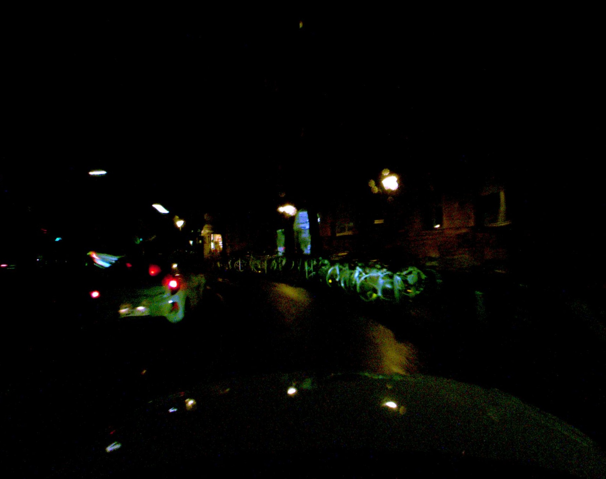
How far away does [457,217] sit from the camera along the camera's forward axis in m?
12.7

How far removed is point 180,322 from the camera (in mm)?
6113

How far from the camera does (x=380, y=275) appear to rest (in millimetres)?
8394

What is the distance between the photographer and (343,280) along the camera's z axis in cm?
978

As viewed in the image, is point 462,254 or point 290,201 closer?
point 462,254

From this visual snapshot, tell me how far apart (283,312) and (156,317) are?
8.99 ft

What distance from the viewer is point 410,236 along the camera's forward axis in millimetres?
15346

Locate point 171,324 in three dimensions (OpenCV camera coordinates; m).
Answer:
(-2.22, 1.42, 6.05)

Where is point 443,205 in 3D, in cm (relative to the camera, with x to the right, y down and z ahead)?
(564, -135, 1359)

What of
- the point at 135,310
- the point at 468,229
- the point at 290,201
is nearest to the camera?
the point at 135,310

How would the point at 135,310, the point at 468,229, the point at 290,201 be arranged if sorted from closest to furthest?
the point at 135,310 → the point at 468,229 → the point at 290,201

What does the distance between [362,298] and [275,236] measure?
17989mm

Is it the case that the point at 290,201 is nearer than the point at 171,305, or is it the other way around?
the point at 171,305

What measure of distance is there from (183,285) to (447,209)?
1068cm

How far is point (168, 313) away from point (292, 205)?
18.1 metres

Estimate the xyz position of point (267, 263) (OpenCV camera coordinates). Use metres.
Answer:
(-1.85, 1.23, 18.06)

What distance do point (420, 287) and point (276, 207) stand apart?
18275 mm

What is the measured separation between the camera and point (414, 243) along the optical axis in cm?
1521

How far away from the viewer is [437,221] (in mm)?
14268

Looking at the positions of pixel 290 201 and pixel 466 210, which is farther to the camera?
pixel 290 201

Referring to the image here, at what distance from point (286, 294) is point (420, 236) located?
7283 millimetres

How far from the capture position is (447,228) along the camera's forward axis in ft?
43.9

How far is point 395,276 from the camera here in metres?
8.41
